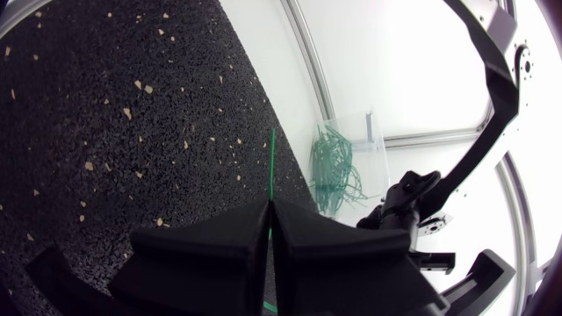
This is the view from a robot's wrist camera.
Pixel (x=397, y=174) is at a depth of 63.5 cm.
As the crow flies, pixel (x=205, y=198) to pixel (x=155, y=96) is 8.6 cm.
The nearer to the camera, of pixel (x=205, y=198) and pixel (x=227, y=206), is pixel (x=205, y=198).
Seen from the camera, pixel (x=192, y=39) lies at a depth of 14.4 cm.
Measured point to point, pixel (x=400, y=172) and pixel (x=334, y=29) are 55.0 cm apart.
